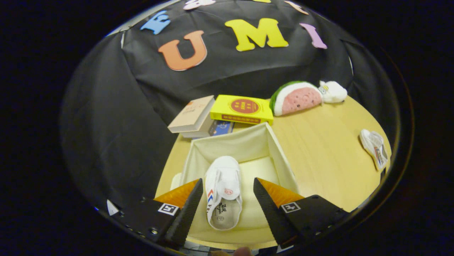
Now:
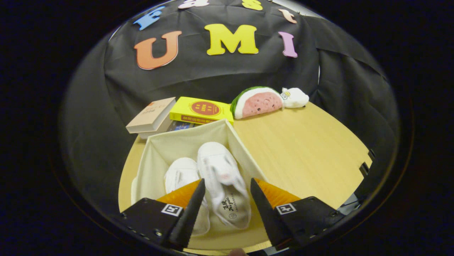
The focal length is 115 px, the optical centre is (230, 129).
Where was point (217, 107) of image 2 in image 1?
[257, 104]
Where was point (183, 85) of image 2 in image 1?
[219, 82]
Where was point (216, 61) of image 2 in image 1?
[248, 56]
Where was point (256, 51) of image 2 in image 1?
[286, 44]
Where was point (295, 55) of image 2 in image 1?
[325, 46]
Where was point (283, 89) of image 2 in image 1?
[321, 83]
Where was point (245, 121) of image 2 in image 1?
[285, 118]
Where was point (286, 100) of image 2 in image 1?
[325, 95]
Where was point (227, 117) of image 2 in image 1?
[267, 114]
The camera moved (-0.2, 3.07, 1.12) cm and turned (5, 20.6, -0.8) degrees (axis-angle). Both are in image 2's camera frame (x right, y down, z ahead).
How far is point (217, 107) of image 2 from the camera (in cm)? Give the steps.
In image 1: (257, 104)
Lens distortion: too large to triangulate
Estimated depth ≈ 51.6 cm
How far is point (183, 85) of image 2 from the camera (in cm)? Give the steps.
In image 1: (219, 82)
Lens distortion: too large to triangulate
Estimated depth ≈ 59.5 cm
